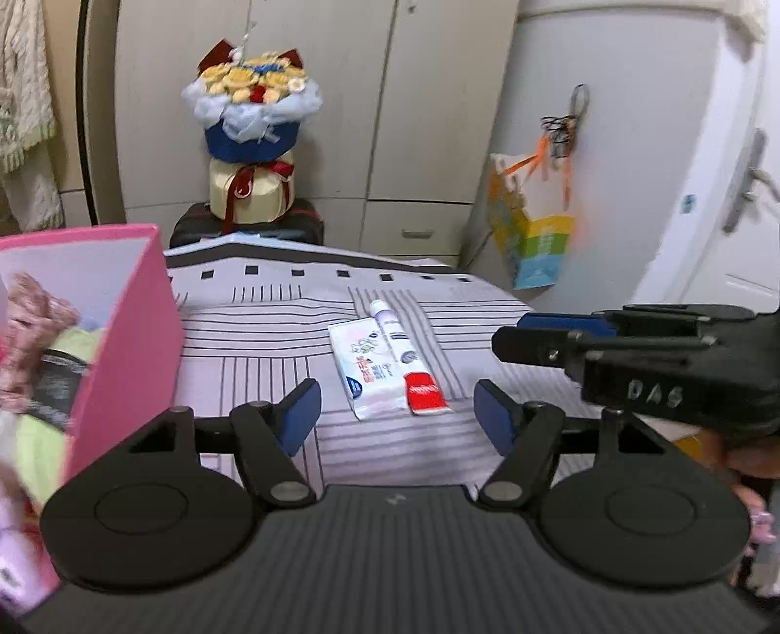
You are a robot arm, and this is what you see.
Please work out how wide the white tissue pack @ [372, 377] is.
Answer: 0.045 m
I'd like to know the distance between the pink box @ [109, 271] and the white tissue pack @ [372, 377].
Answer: 0.227 m
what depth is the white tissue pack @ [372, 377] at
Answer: 0.268 m
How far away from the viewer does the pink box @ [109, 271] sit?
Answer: 0.222 m
